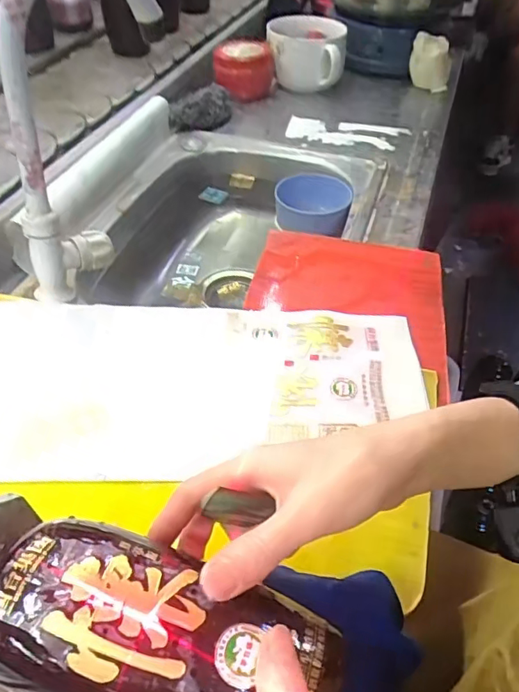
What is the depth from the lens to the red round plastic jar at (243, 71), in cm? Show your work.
Edges: (243, 39), (243, 102)
Actual size across the line of sight ≈ 10.9 cm
Apparent size = 102 − 39 = 63 px
Focal length ≈ 510 px
Depth = focal length × actual size / apparent size = 510 × 10.9 / 63 = 88.2 cm
